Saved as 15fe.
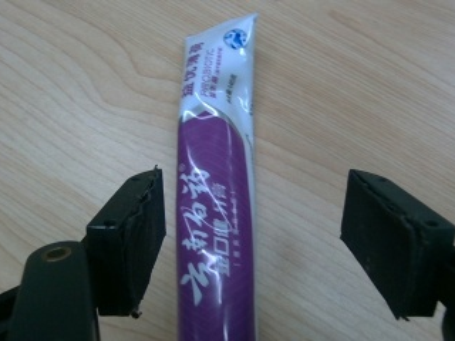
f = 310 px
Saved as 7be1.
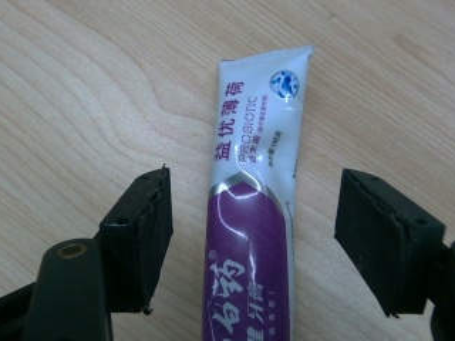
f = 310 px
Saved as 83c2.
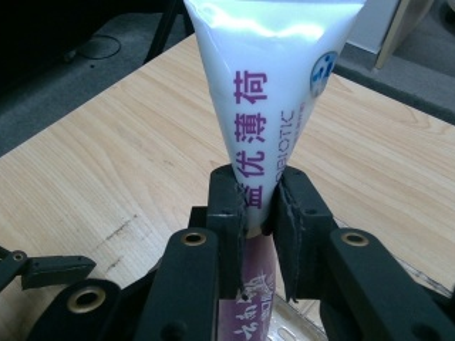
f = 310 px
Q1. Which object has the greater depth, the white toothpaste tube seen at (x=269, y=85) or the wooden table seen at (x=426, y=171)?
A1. the wooden table

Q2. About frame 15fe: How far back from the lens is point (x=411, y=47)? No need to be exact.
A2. 19 centimetres

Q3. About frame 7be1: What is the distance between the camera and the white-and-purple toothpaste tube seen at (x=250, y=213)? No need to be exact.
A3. 12 centimetres

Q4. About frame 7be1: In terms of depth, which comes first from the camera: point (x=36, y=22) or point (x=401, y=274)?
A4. point (x=401, y=274)

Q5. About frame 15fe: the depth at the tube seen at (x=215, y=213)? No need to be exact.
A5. 13 centimetres

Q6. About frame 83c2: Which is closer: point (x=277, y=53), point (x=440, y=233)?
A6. point (x=277, y=53)

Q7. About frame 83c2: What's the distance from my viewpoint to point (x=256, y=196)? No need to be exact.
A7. 9 centimetres

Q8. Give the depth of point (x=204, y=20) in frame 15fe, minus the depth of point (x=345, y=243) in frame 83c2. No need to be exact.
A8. 13 centimetres

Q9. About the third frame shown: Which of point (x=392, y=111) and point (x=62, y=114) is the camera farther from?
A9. point (x=62, y=114)

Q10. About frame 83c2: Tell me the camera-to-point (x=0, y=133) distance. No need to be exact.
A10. 119 centimetres

